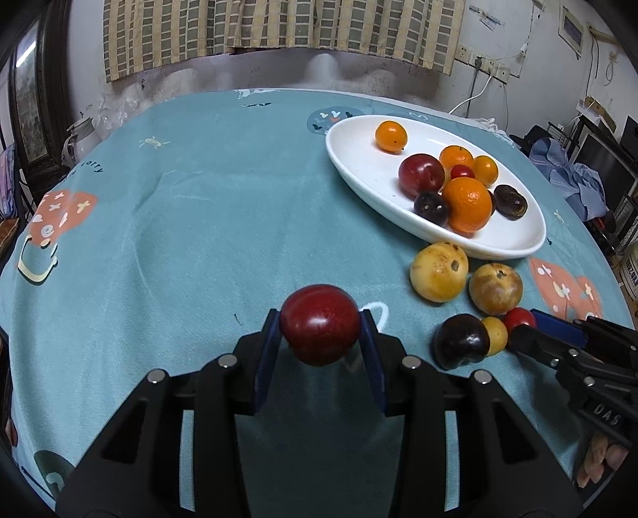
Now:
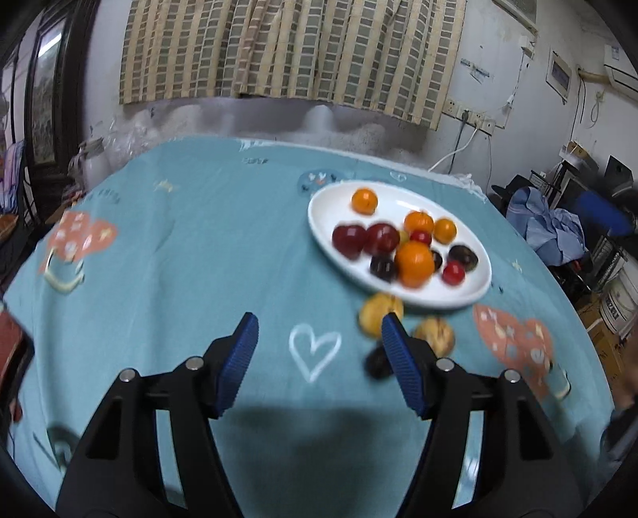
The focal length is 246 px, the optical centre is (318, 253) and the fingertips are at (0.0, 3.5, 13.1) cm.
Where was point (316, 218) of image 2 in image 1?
[337, 153]
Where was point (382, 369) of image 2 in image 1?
[456, 344]
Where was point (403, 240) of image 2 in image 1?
[447, 177]
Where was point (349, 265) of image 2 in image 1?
[390, 205]
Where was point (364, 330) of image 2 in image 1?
[421, 290]
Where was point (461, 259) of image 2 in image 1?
[510, 202]
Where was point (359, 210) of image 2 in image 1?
[385, 148]
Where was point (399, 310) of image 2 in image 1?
[466, 260]
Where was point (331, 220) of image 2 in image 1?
[355, 156]
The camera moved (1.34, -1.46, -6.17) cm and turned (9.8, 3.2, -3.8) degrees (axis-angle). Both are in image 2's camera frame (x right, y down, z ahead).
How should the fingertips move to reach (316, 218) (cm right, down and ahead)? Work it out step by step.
In image 1: (337, 153)
Lens distortion: too large to triangulate
Depth by eye ≈ 28.8 cm
Right of the camera = (x − centre x) × depth / focal length = (316 − 318) × 28.8 / 246 = -0.2 cm
Down from the camera = (y − centre y) × depth / focal length = (218 − 253) × 28.8 / 246 = -4.1 cm
From the fingertips = (right, down, depth) − fingertips = (-0.2, -4.1, 28.8) − (0.0, 3.5, 13.1) = (-0.2, -7.6, 15.7) cm
Between the fingers? no
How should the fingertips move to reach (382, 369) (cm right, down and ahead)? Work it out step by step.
In image 1: (456, 344)
Lens distortion: too large to triangulate
Depth by eye ≈ 16.5 cm
Right of the camera ≈ 4.7 cm
Down from the camera ≈ 8.8 cm
From the fingertips = (right, down, depth) − fingertips = (4.7, 8.8, 16.5) − (0.0, 3.5, 13.1) = (4.7, 5.3, 3.4) cm
Between the fingers? no
